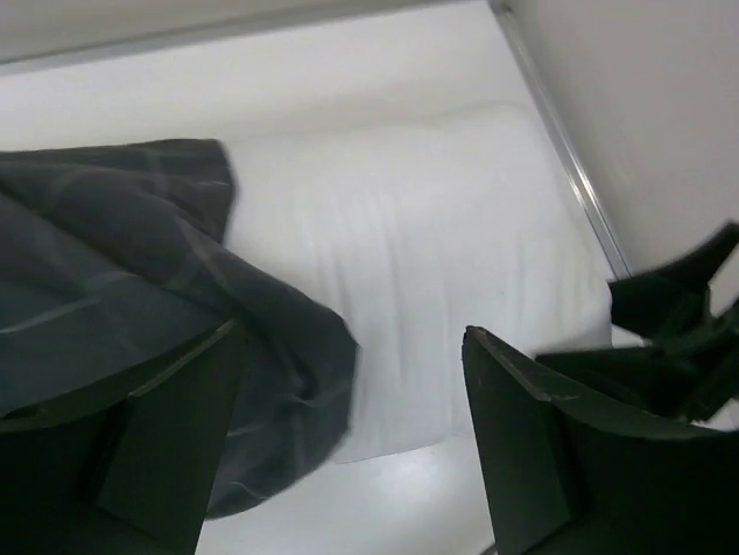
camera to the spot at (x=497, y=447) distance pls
10.6 cm
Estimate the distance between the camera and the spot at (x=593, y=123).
72.7 cm
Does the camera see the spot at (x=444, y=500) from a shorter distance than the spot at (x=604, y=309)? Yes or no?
No
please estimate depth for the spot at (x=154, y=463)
8.7 cm
